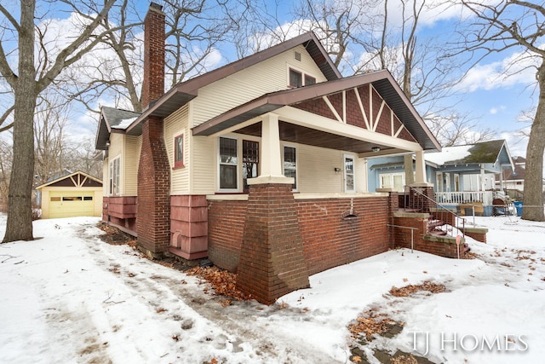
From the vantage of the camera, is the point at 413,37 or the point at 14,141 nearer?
the point at 14,141

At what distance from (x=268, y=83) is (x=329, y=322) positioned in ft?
24.3

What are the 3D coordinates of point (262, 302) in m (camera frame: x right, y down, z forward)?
(-0.17, 2.08, 4.50)

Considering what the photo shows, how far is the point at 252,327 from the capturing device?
3.68m

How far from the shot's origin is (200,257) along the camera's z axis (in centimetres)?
671

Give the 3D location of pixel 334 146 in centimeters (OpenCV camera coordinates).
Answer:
(242, -140, 1020)

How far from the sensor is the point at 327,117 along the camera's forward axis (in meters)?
6.08

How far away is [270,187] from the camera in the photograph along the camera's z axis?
15.3ft

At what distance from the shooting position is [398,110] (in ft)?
27.0

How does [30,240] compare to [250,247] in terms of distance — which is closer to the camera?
[250,247]

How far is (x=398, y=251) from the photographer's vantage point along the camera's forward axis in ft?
25.1

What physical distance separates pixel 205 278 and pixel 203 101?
450cm

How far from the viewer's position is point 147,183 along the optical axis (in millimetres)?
7965

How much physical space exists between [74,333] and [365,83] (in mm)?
7430

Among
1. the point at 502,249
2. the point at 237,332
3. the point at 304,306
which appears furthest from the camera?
the point at 502,249

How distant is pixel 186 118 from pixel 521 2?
19.0 metres

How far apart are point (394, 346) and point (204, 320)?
2619 millimetres

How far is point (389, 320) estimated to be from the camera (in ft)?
12.5

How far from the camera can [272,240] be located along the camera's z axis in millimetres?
4547

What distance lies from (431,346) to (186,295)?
155 inches

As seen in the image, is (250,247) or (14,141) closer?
(250,247)

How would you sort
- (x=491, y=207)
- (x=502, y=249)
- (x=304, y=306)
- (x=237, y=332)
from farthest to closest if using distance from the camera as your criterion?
(x=491, y=207) → (x=502, y=249) → (x=304, y=306) → (x=237, y=332)

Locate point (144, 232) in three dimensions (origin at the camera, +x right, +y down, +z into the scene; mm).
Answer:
(-4047, 1587, 8211)
